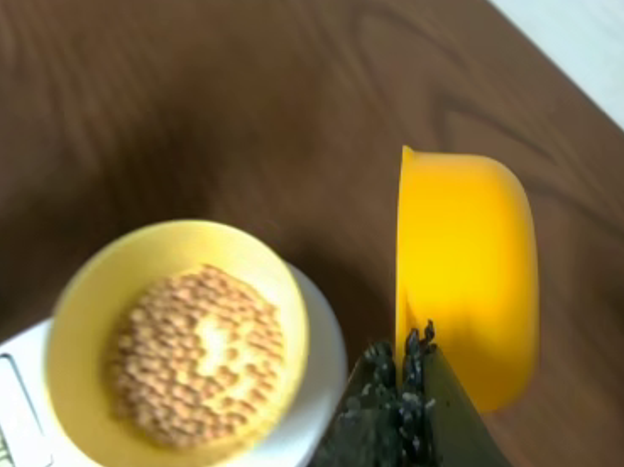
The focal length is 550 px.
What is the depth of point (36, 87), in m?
0.40
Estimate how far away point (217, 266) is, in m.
0.31
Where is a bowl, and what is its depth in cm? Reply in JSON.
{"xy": [164, 249], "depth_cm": 28.9}
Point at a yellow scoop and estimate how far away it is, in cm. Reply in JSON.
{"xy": [465, 234], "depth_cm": 11.5}
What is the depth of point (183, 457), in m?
0.25
